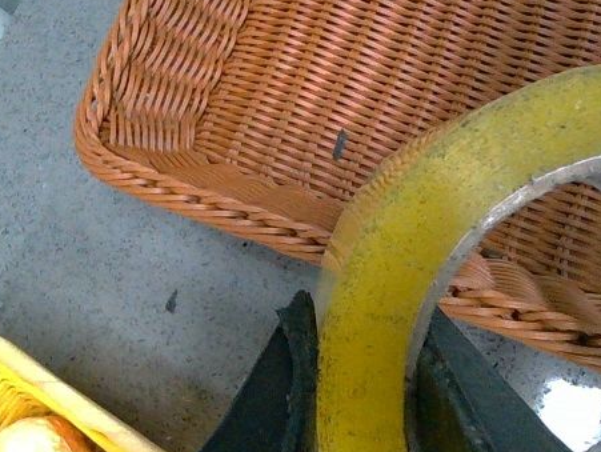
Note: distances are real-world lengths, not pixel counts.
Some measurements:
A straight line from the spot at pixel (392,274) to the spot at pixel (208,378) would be 22 cm long.
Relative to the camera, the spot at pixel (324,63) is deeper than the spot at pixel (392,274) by 21 cm.
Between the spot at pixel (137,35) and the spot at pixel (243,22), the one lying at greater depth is the spot at pixel (243,22).
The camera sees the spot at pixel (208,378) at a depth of 28 cm.
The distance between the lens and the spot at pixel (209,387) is 28 cm.
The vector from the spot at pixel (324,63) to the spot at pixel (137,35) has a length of 10 cm.
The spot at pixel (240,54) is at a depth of 31 cm.
